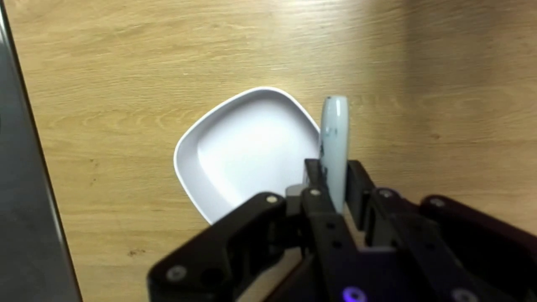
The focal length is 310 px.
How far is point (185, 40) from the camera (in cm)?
39.6
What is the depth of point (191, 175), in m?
0.41
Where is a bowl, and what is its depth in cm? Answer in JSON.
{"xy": [247, 155], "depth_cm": 42.8}
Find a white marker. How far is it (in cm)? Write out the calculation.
Pixel: (335, 126)
Opposite edges: (320, 153), (347, 154)
Size in the image = sqrt((347 - 320)^2 + (154 - 153)^2) = 27 px
True size: about 1.4 cm
Depth = focal length * true size / size in the image = 310 * 1.4 / 27 = 16.1 cm
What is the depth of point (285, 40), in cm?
38.4
